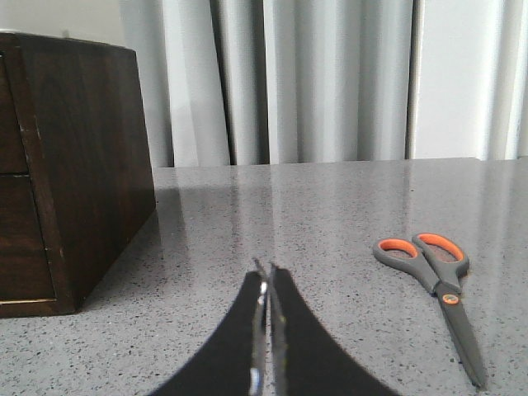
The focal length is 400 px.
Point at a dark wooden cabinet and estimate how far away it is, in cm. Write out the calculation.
Location: (75, 165)
Edge pixels: (77, 40), (77, 310)
Apparent size = 310 - 40 = 270 px
True size ~ 21.9 cm
Distance from the camera = focal length * true size / apparent size = 400 * 21.9 / 270 = 32.4 cm
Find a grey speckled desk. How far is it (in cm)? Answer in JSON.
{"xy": [330, 214], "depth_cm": 49.9}
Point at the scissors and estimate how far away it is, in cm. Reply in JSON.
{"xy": [437, 289], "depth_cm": 31.6}
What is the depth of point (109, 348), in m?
0.277
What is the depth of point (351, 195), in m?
0.566
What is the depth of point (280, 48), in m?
0.693
